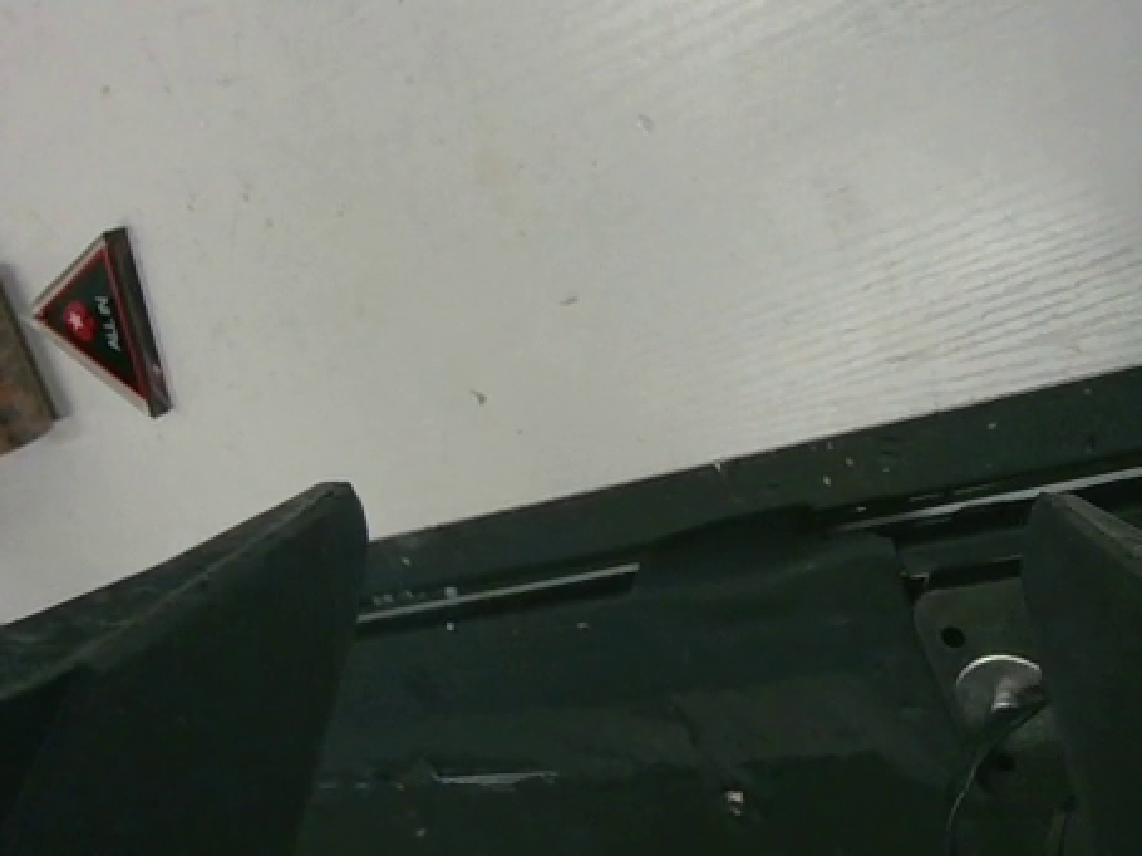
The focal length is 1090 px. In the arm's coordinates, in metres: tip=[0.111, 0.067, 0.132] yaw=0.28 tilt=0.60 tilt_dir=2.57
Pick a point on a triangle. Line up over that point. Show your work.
Triangle: pixel (96, 320)
Where the gripper would land: (926, 236)
Error right in the picture ≈ -0.295 m
Error up in the picture ≈ -0.068 m
Picture right, in the arm's axes = (cos(yaw), sin(yaw)) = (cos(0.28), sin(0.28)) = (0.961, 0.276)
Picture up, in the arm's axes = (-sin(yaw), cos(yaw)) = (-0.276, 0.961)
Move = error right × picture right + error up × picture up = -0.295 × (0.961, 0.276) + (-0.068) × (-0.276, 0.961) = (-0.265, -0.147) m
Target = tip + move = (0.111, 0.067) + (-0.265, -0.147) = (-0.154, -0.080) m
Distance to move = √((-0.265)² + (-0.147)²) = 0.303 m
Lined up already (within 0.02 m)? 0.303 ≥ 0.02, so no
